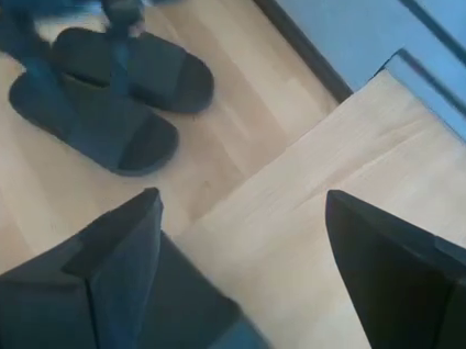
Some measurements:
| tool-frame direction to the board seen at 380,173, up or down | down |
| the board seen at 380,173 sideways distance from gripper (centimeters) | 15.7 to the right |
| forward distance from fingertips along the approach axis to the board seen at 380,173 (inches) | 9.3 |
